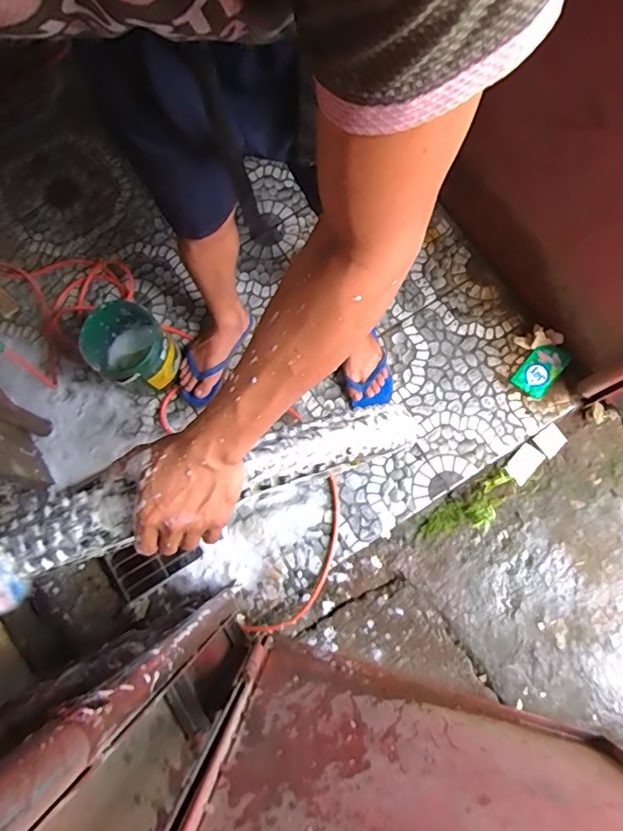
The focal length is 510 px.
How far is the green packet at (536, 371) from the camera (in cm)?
118.2
